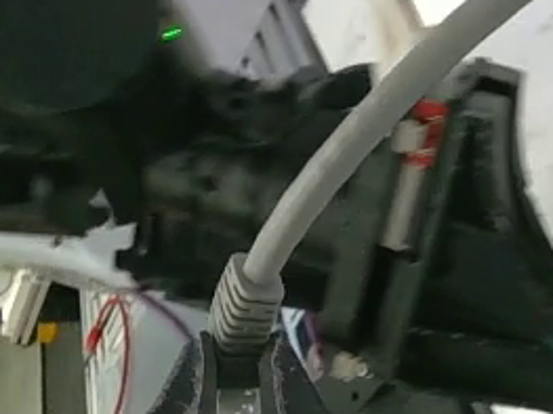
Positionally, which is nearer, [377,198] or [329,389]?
[377,198]

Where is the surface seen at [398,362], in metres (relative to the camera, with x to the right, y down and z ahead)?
(0.040, 0.052, 0.272)

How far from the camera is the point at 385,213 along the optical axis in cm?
25.2

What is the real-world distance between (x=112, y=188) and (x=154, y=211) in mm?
27

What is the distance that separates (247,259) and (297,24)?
596 mm

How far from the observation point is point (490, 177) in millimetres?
244

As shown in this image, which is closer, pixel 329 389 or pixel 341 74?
pixel 341 74

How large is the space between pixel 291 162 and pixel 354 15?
0.38m

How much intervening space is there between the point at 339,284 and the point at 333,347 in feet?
0.07

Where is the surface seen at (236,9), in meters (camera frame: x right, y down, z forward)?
(-0.037, -0.182, 0.767)

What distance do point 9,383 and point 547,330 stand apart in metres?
5.14

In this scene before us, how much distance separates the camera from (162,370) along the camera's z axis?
2.716ft

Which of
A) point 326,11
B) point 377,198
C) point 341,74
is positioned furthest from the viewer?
point 326,11

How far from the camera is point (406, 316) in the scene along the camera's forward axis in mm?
264

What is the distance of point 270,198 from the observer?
0.883 ft

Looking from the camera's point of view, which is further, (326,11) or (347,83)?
(326,11)

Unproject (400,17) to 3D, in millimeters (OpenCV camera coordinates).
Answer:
(34, -52, 230)

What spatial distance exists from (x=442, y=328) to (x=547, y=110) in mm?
185

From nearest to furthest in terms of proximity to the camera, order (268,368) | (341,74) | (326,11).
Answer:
1. (268,368)
2. (341,74)
3. (326,11)

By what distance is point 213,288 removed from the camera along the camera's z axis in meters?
0.45

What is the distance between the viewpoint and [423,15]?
0.749 feet

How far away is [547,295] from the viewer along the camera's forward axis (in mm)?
261

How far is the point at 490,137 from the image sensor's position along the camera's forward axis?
24.0 centimetres
